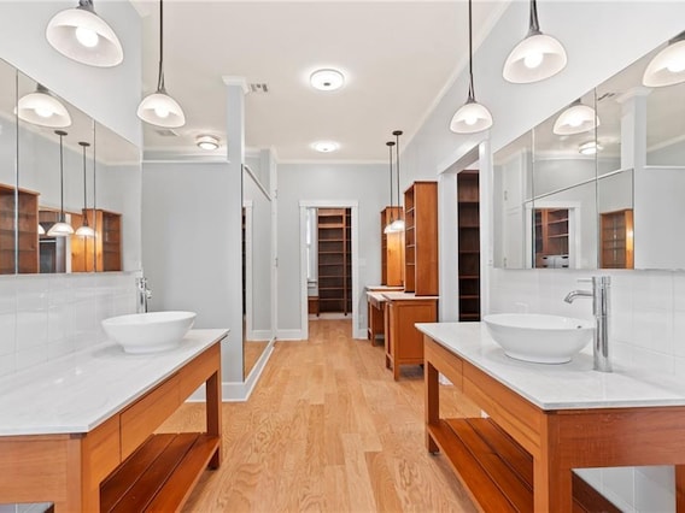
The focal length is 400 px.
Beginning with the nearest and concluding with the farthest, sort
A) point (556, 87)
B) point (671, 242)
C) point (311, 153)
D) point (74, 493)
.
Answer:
point (74, 493) → point (671, 242) → point (556, 87) → point (311, 153)

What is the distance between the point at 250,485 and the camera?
2133 millimetres

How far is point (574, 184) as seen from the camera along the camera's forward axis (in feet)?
5.93

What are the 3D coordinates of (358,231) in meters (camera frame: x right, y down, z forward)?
(0.27, -0.40, 6.39)

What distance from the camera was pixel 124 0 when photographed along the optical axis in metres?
2.54

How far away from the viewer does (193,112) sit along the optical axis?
14.7 feet

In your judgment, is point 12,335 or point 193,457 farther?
point 193,457

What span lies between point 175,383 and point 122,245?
3.44ft

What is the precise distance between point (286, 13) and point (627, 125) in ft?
7.24

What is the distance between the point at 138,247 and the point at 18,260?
3.32ft

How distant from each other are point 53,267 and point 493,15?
291 cm

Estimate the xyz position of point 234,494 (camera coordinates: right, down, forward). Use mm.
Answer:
(-547, 1213, 2059)

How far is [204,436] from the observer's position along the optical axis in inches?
90.2

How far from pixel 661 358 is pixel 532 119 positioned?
1.41 meters

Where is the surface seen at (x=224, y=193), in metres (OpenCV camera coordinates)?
(-1.01, -0.55, 3.50)

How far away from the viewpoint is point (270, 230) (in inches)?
217

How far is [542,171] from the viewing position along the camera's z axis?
2.06 meters

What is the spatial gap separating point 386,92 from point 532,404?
134 inches

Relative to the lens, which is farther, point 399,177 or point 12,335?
point 399,177

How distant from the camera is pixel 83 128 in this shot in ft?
6.51

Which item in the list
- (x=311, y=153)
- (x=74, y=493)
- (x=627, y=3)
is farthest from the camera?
(x=311, y=153)

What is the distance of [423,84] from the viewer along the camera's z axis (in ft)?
12.3

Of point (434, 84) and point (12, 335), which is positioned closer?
point (12, 335)
